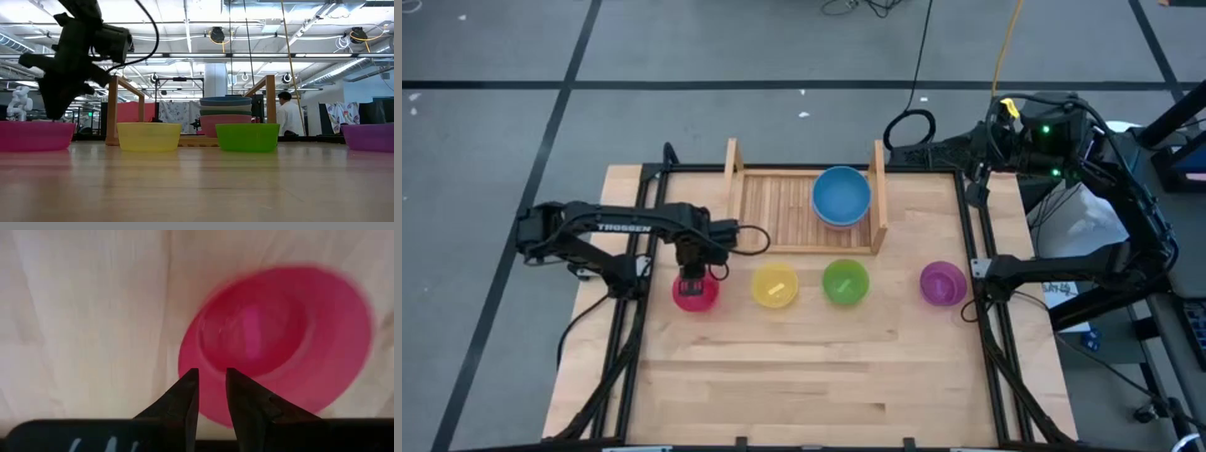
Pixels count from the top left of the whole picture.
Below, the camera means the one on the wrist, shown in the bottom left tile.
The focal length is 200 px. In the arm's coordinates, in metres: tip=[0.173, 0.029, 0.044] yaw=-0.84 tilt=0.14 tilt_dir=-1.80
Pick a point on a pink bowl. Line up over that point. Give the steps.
Pink bowl: pixel (278, 347)
Going straight down, the gripper lands at: (206, 335)
Error right in the image ≈ 0.062 m
Error up in the image ≈ -0.014 m
Image right, in the arm's axes = (cos(yaw), sin(yaw)) = (cos(-0.84), sin(-0.84)) = (0.667, -0.745)
Image up, in the arm's axes = (-sin(yaw), cos(yaw)) = (0.745, 0.667)
Move = error right × image right + error up × image up = 0.062 × (0.667, -0.745) + (-0.014) × (0.745, 0.667) = (0.031, -0.056) m
New position = tip + move = (0.173, 0.029) + (0.031, -0.056) = (0.204, -0.027) m
Distance to move = √(0.031² + (-0.056)²) = 0.064 m
Lined up before the move (within 0.02 m)? 0.064 ≥ 0.02, so no
